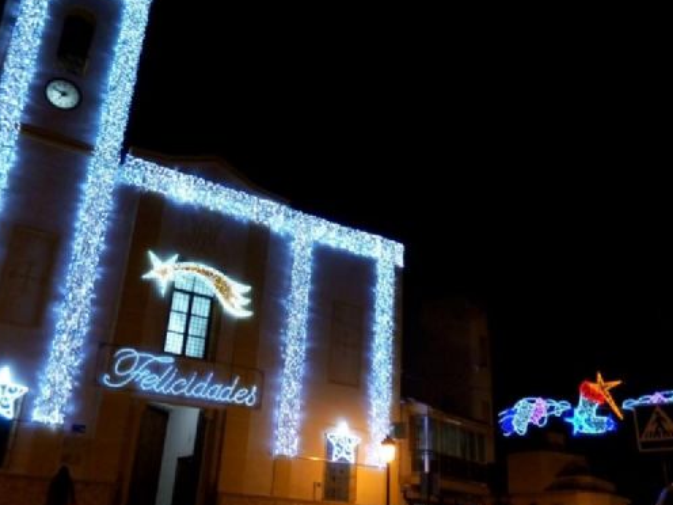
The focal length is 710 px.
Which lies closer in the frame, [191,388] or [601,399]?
[191,388]

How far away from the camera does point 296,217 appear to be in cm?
2521

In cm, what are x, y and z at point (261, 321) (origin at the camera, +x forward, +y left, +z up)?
(2342, 248, -225)

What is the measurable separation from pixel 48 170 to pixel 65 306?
4011 mm

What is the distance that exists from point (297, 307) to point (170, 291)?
4568 millimetres

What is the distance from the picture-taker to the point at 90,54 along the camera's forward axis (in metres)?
22.3

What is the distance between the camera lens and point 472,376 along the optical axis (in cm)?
3669

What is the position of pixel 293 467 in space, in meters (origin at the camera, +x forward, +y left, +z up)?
(22.42, 1.34, -6.72)

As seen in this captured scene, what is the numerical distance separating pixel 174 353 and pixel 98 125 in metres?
7.31

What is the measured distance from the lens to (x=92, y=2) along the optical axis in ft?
74.9

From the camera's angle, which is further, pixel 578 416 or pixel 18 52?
pixel 578 416

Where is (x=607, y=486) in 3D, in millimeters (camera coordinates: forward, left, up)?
(43938, -16321, -14125)

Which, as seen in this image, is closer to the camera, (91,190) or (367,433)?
(91,190)

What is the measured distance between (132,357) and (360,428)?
329 inches

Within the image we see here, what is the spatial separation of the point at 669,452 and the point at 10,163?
17.9m

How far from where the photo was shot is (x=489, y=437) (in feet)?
111

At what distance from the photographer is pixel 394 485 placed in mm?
25167

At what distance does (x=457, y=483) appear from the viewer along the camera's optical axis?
99.9 ft

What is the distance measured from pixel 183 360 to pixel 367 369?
6.95m

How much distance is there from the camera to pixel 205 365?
21.6 metres

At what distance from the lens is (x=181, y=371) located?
20998 millimetres
